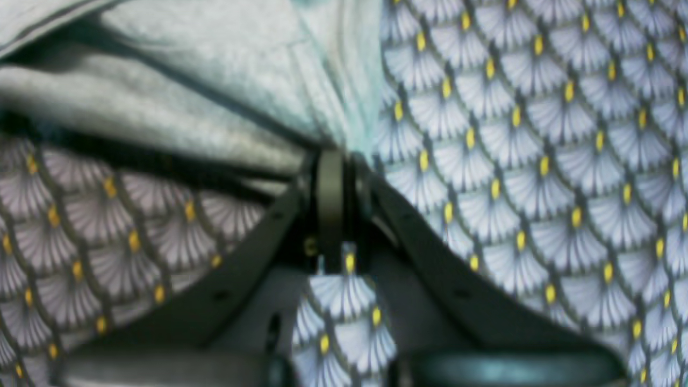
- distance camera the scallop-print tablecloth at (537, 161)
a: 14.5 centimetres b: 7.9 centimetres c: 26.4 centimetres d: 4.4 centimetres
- a
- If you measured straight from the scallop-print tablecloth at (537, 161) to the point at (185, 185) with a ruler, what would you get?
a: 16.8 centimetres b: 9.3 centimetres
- a
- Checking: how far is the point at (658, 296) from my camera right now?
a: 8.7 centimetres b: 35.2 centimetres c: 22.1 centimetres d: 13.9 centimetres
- d
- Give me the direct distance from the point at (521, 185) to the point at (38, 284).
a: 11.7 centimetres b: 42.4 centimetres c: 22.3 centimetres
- c
